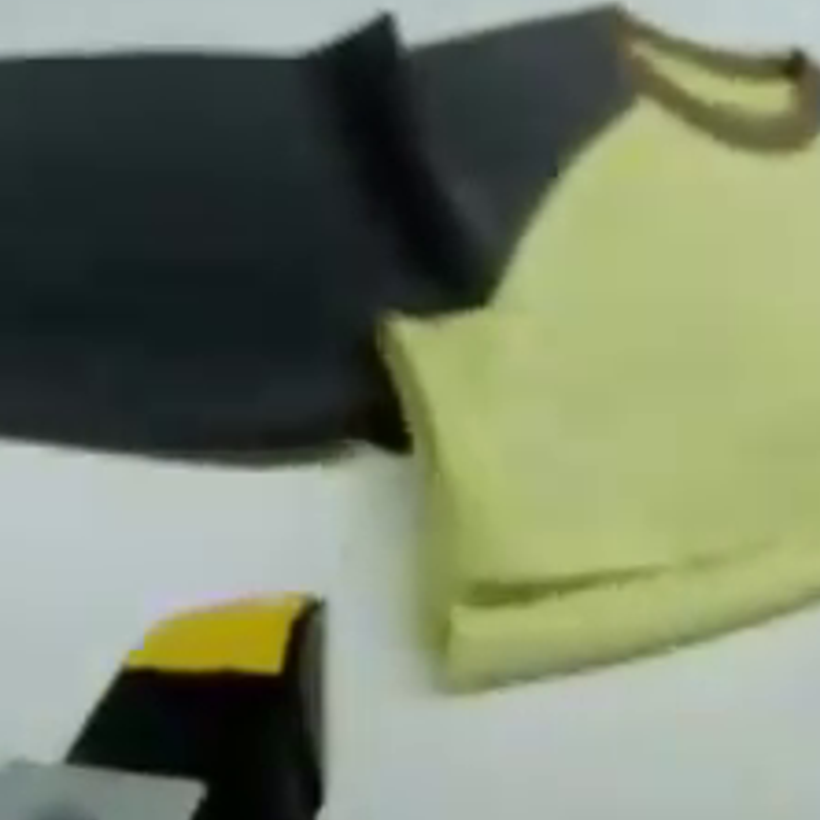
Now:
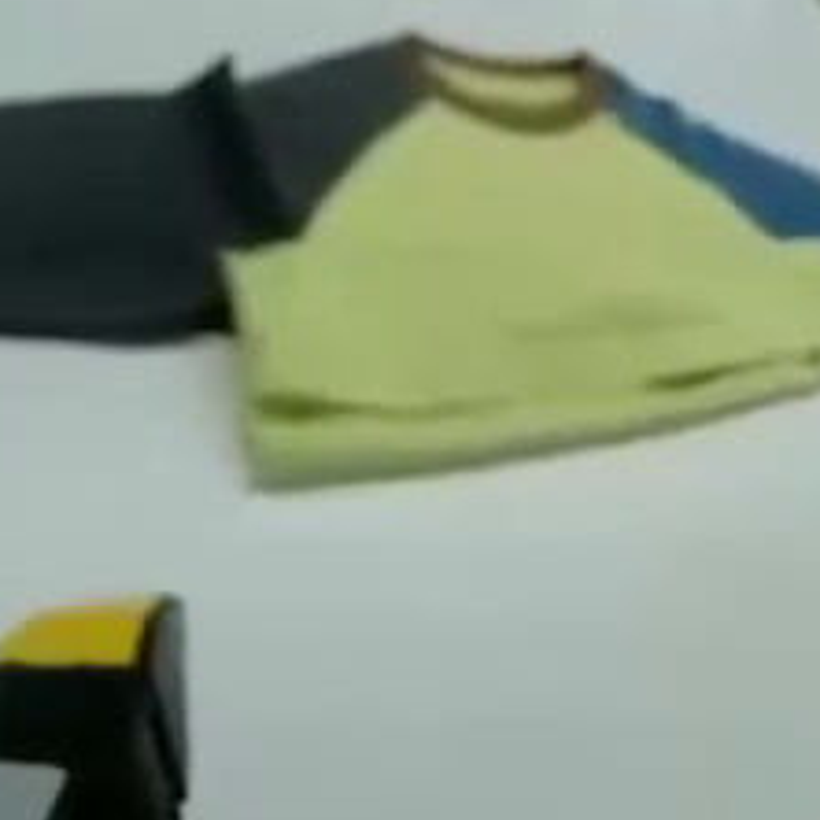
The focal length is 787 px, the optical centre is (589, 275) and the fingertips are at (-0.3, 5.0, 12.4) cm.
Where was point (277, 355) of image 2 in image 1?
[472, 481]
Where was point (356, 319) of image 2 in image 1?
[570, 422]
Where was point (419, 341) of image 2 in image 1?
[658, 461]
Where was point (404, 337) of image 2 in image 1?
[641, 457]
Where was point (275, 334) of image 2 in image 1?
[467, 447]
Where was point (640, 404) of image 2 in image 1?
out of view
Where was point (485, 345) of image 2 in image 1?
[726, 460]
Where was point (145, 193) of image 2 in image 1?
[263, 212]
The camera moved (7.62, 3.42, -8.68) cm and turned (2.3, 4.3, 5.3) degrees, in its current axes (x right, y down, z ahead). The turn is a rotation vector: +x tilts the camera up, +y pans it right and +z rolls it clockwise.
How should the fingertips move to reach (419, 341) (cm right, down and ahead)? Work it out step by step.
Same point in image 1: (658, 461)
Lens distortion: small
Without the rotation = (658, 461) rotated by (-2.3, -4.3, -5.3) degrees = (618, 489)
Disparity in x = 618 − 419 = 199 px
Pixels from centre = 618 − 589 = 29 px
Depth = (focal length × move right − pixels from centre × move ahead) ÷ disparity = (787 × 7.62 − 29 × (-8.68)) ÷ 199 = (5996.94 − (-251.72)) ÷ 199 = 6248.66 ÷ 199 = 31.4 cm
Right of the camera = (x − centre x) × depth ÷ focal length = (419 − 589) × 31.4 ÷ 787 = -6.8 cm
Down from the camera = (y − centre y) × depth ÷ focal length = (341 − 275) × 31.4 ÷ 787 = 2.6 cm
Offset = (right, down, depth) − fingertips = (-6.8, 2.6, 31.4) − (-0.3, 5.0, 12.4) = (-6.5, -2.4, 19.0) cm
Between the fingers? no
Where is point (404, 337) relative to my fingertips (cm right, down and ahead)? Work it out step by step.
Same point in image 1: (641, 457)
Lens distortion: small
Without the rotation = (641, 457) rotated by (-2.3, -4.3, -5.3) degrees = (600, 487)
Disparity in x = 600 − 404 = 196 px
Pixels from centre = 600 − 589 = 11 px
Depth = (focal length × move right − pixels from centre × move ahead) ÷ disparity = (787 × 7.62 − 11 × (-8.68)) ÷ 196 = (5996.94 − (-95.48)) ÷ 196 = 6092.42 ÷ 196 = 31.1 cm
Right of the camera ≈ -7.5 cm
Down from the camera ≈ 2.5 cm
Offset = (right, down, depth) − fingertips = (-7.5, 2.5, 31.1) − (-0.3, 5.0, 12.4) = (-7.2, -2.5, 18.7) cm
Between the fingers? no
